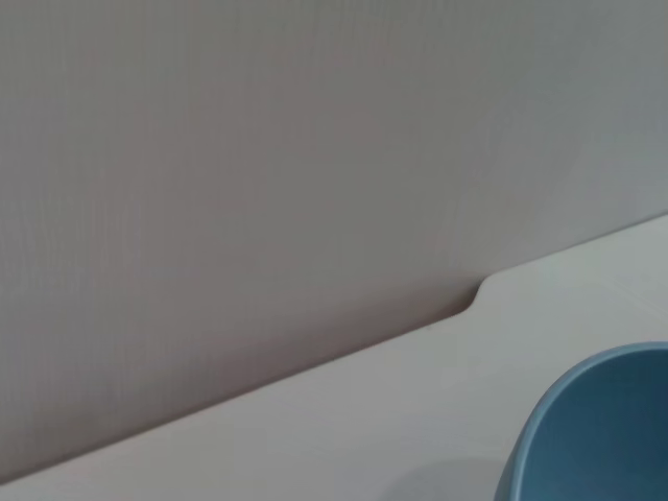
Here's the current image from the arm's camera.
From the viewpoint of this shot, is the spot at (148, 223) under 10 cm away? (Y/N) N.
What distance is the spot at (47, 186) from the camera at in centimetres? 25 cm.
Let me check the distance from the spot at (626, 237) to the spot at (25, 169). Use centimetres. 48 cm.
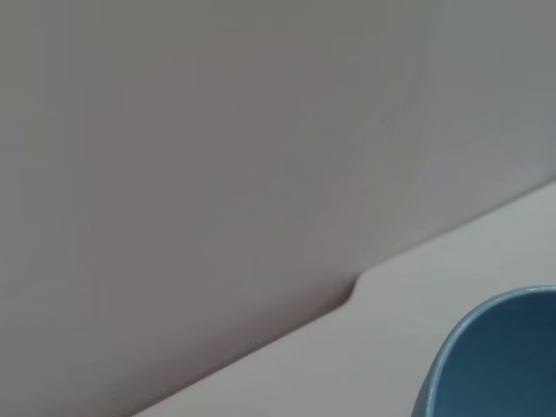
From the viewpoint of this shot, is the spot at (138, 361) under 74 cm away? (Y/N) Y.
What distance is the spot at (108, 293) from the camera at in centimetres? 32 cm.
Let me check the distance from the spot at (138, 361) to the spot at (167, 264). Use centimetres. 7 cm.
